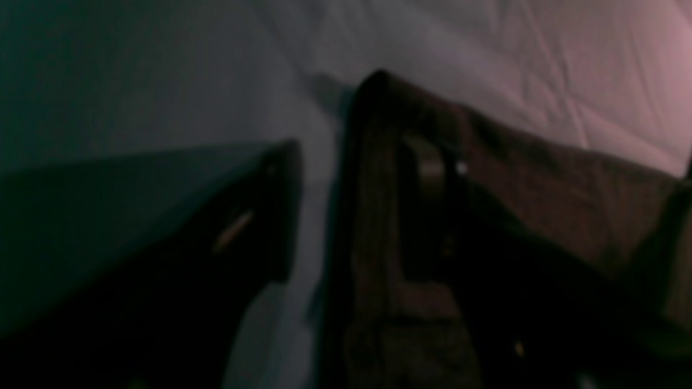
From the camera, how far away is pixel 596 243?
243mm

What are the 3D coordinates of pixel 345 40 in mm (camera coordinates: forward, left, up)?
(127, 0, 58)

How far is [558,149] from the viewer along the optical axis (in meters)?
0.21

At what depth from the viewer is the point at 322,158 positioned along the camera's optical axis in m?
0.13

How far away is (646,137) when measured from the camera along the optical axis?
29.4 cm

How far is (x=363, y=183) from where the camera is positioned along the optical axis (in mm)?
136

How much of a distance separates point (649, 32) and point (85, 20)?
398 mm

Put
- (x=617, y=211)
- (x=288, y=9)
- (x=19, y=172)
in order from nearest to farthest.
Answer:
(x=19, y=172)
(x=288, y=9)
(x=617, y=211)

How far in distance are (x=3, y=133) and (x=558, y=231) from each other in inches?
10.14

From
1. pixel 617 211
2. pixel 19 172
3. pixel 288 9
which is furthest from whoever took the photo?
pixel 617 211

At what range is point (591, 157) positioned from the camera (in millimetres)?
233

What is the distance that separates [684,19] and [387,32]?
1.325 feet

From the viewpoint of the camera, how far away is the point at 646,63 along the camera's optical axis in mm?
282

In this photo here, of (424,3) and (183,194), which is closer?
(183,194)

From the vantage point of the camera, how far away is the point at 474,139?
0.553ft

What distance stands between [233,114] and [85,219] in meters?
0.05

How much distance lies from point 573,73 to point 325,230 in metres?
0.21

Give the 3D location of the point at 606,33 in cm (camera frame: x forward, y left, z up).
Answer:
(23.7, -19.3, 11.9)

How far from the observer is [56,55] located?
0.286 feet

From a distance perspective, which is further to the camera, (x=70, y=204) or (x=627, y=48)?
(x=627, y=48)

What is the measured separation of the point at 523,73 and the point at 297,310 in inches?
6.89

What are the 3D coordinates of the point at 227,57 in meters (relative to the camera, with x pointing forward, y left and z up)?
(0.107, 0.037, 0.043)

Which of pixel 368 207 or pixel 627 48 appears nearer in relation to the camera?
pixel 368 207
